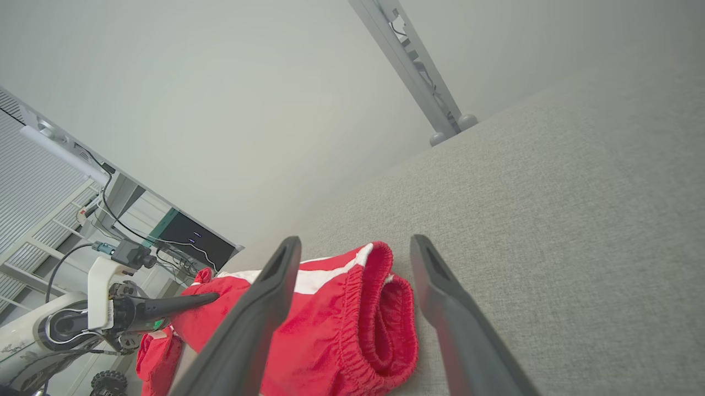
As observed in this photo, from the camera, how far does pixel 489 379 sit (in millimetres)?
56

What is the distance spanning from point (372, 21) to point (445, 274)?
0.574 metres

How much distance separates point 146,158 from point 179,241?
2.889 feet

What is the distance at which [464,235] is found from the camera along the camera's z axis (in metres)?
0.228

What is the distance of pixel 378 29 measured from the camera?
0.512 m

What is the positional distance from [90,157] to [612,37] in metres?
1.775

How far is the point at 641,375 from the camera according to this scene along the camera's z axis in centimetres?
11.5

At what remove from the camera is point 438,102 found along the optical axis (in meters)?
0.594

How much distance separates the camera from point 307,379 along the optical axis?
0.197 m

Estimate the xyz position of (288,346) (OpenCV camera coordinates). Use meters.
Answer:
(-0.053, 0.106, 0.227)

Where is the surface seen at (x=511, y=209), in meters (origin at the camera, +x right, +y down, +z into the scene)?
(0.127, -0.009, 0.215)

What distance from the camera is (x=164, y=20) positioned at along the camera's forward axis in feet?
1.855

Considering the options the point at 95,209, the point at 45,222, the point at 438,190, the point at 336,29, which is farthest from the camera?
the point at 45,222

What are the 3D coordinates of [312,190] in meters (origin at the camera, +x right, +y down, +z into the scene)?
(-0.126, -0.095, 0.845)

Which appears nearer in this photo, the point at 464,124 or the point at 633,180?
the point at 633,180

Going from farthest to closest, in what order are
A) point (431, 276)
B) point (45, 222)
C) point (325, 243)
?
point (45, 222)
point (325, 243)
point (431, 276)

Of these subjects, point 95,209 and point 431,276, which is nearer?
point 431,276

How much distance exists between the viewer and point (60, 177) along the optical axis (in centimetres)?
195.2

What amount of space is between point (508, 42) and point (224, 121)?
26.64 inches

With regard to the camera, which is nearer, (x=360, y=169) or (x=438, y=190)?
(x=438, y=190)

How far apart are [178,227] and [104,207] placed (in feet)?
1.631

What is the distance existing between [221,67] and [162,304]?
1.801 feet

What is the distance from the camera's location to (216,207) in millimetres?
1005
